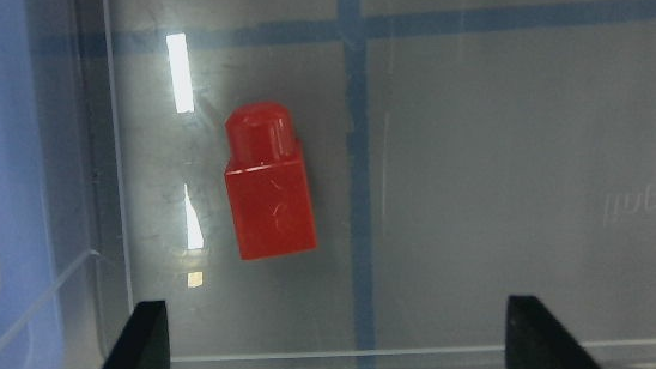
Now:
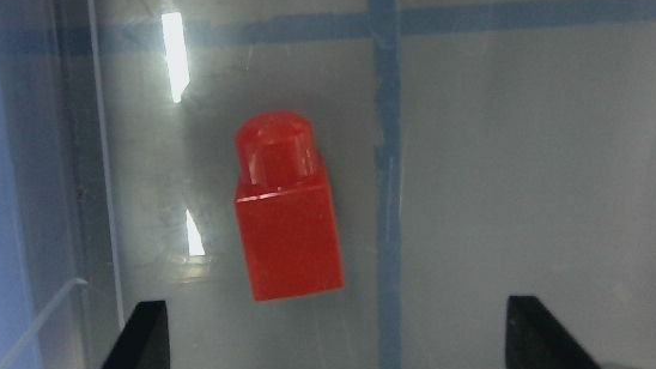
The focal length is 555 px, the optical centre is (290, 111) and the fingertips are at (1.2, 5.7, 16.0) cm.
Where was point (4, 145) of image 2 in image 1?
[35, 128]
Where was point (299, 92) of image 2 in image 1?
[281, 87]
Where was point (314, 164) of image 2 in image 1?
[291, 144]
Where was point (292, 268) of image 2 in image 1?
[273, 230]
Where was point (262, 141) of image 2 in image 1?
[247, 124]
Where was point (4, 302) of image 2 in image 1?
[33, 258]
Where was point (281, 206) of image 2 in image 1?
[263, 178]
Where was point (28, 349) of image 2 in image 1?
[50, 303]
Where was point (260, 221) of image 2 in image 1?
[245, 190]
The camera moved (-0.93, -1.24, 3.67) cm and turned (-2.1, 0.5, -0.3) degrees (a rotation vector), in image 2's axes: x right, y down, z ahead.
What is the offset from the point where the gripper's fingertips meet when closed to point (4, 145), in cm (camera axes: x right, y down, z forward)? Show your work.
In image 1: (35, 128)
Lens distortion: small
Corrected for the turn = (35, 128) rotated by (2.1, -0.5, 0.3) degrees = (29, 106)
Disparity in y = 106 - 145 = -39 px
Pixels from centre = 106 - 111 = -5 px
Depth = (focal length * move down - pixels from centre * move ahead) / disparity = (555 * (-1.24) - (-5) * 3.67) / (-39) = (-688.2 - (-18.35)) / (-39) = -669.85 / (-39) = 17.2 cm
Right of the camera = (x - centre x) * depth / focal length = (4 - 290) * 17.2 / 555 = -8.9 cm
Down from the camera = (y - centre y) * depth / focal length = (145 - 111) * 17.2 / 555 = 1.1 cm
Offset = (right, down, depth) - fingertips = (-8.9, 1.1, 17.2) - (1.2, 5.7, 16.0) = (-10.1, -4.6, 1.2) cm
Would the fingertips close on that exact spot? no
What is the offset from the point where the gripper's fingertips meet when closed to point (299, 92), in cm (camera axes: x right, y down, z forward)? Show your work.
In image 1: (281, 87)
Lens distortion: small
Corrected for the turn = (281, 87) rotated by (2.1, -0.5, 0.3) degrees = (276, 67)
Disparity in y = 67 - 92 = -25 px
Pixels from centre = 67 - 111 = -44 px
Depth = (focal length * move down - pixels from centre * move ahead) / disparity = (555 * (-1.24) - (-44) * 3.67) / (-25) = (-688.2 - (-161.48)) / (-25) = -526.72 / (-25) = 21.1 cm
Right of the camera = (x - centre x) * depth / focal length = (299 - 290) * 21.1 / 555 = 0.3 cm
Down from the camera = (y - centre y) * depth / focal length = (92 - 111) * 21.1 / 555 = -0.7 cm
Offset = (right, down, depth) - fingertips = (0.3, -0.7, 21.1) - (1.2, 5.7, 16.0) = (-0.9, -6.4, 5.1) cm
Would the fingertips close on that exact spot? no
